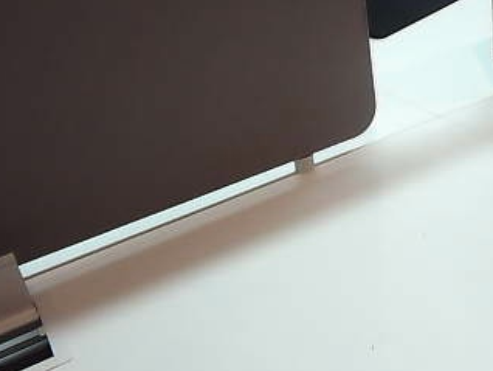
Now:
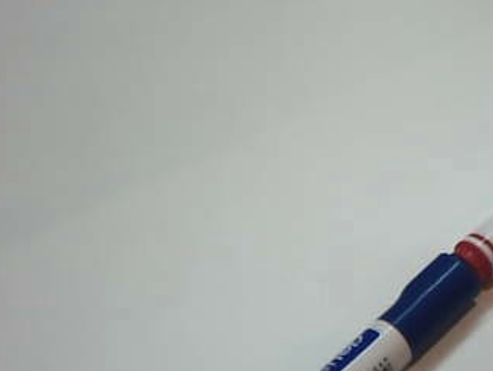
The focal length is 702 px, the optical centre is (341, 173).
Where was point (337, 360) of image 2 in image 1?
out of view
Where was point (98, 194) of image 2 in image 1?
out of view
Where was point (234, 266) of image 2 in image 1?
out of view
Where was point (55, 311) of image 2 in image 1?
out of view
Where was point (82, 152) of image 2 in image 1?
out of view
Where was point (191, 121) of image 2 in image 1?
out of view
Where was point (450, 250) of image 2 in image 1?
out of view
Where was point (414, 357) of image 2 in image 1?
out of view
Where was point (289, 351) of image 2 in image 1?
out of view
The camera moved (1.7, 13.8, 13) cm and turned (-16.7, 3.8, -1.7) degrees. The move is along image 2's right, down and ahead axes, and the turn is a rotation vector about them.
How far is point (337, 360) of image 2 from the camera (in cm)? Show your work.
Same point in image 1: out of view, so can't triangulate
Estimated depth ≈ 18.9 cm
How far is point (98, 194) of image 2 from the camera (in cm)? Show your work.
Same point in image 1: out of view, so can't triangulate
Estimated depth ≈ 26.2 cm
